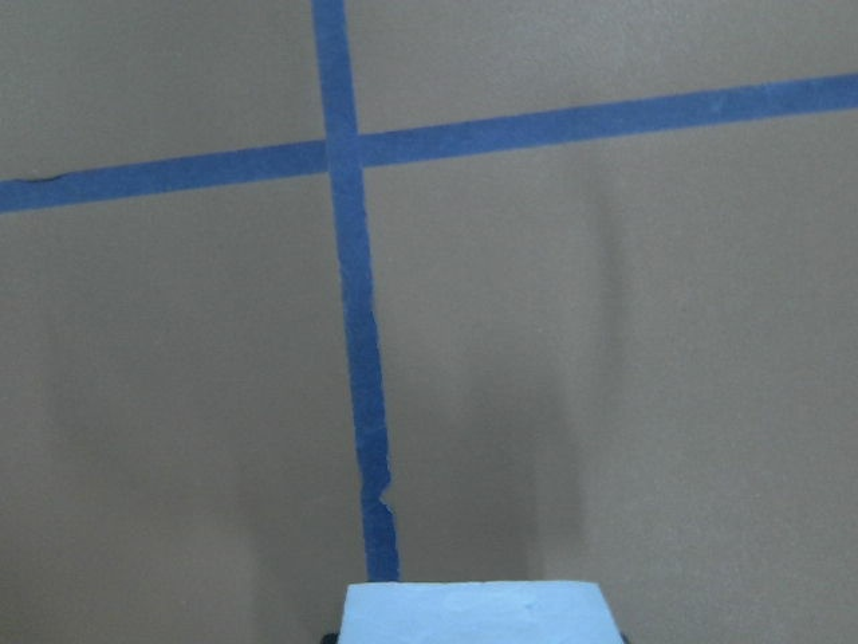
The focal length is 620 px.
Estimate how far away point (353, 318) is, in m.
0.188
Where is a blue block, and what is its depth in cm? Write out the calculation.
Position in the image: (475, 611)
Opposite edges: (345, 612), (609, 612)
Span in the image = 609 - 345 = 264 px
Physical span ≈ 5.8 cm
Distance from the camera = focal length · physical span / span in the image = 620 · 5.8 / 264 = 13.6 cm
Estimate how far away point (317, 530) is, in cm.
18.9
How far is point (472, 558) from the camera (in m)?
0.186
